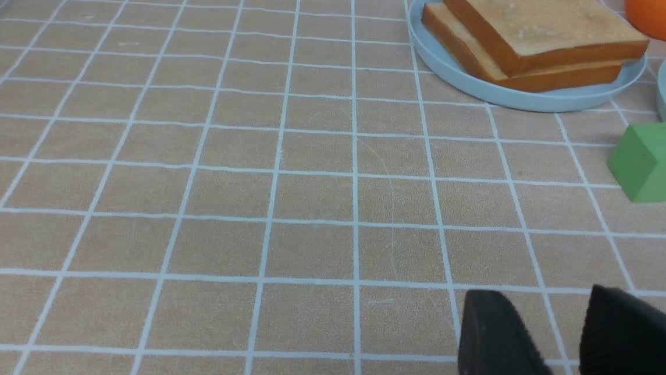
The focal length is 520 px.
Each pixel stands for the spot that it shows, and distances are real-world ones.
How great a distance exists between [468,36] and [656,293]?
0.730 ft

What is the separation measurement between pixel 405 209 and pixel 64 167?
19.9 cm

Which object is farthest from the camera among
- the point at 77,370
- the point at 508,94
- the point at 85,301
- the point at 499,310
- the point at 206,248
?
the point at 508,94

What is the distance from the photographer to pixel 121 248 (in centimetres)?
27.2

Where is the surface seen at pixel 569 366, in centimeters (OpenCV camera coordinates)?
(10.9, 8.2, 23.9)

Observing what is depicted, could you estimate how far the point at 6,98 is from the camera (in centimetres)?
35.1

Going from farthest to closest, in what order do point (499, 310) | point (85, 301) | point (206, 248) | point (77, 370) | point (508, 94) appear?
point (508, 94) > point (206, 248) > point (85, 301) > point (77, 370) > point (499, 310)

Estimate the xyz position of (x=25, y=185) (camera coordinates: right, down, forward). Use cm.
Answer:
(-17.2, -0.1, 29.9)

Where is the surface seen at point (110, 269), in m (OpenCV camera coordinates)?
(-0.110, 0.041, 0.263)

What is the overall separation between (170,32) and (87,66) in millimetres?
72

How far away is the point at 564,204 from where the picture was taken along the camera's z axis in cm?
31.3

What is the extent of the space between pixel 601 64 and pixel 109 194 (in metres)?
0.35

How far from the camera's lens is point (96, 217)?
28.5 centimetres

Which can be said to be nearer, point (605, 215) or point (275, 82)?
point (605, 215)

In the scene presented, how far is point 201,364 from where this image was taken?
0.757ft

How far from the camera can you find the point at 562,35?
383 millimetres

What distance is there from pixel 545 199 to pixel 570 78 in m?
0.12

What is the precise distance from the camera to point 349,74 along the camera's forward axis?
396mm

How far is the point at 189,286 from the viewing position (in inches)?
10.17

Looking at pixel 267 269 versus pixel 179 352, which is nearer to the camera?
pixel 179 352

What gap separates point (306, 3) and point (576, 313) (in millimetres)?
340

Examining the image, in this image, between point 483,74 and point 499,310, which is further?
point 483,74

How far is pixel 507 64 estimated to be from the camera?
0.37 metres
